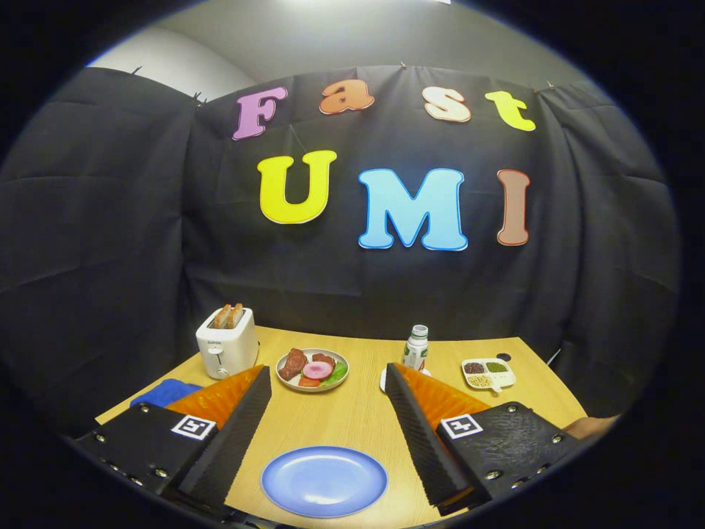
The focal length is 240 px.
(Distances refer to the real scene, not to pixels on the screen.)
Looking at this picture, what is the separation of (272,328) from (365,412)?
58.4cm

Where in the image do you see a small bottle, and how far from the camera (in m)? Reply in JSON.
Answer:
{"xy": [416, 347], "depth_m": 0.506}

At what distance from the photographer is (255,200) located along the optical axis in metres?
0.82

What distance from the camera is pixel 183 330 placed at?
928 mm

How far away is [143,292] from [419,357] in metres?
1.04

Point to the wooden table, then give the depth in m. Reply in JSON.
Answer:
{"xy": [356, 419], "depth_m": 0.422}

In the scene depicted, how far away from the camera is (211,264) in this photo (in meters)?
0.91

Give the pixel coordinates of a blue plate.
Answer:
(324, 480)

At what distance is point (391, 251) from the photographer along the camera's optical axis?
0.77 m

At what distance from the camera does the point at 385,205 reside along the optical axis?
2.459 feet

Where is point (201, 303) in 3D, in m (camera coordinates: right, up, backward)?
(-0.705, -0.207, -0.957)

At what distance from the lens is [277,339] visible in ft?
2.65

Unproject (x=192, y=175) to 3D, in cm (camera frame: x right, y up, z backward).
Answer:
(-71.5, 47.9, -85.2)

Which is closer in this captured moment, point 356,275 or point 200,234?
point 356,275

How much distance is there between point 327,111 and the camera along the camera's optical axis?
717 mm

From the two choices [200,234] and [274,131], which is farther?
[200,234]

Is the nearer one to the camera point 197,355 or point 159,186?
point 197,355

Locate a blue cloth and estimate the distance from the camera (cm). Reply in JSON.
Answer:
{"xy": [165, 393], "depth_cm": 32.5}

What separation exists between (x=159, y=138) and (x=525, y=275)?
63.01 inches

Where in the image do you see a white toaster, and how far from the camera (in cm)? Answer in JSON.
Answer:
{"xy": [227, 342], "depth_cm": 48.9}

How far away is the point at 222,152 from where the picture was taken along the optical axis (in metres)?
0.81

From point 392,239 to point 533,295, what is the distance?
1.947 feet
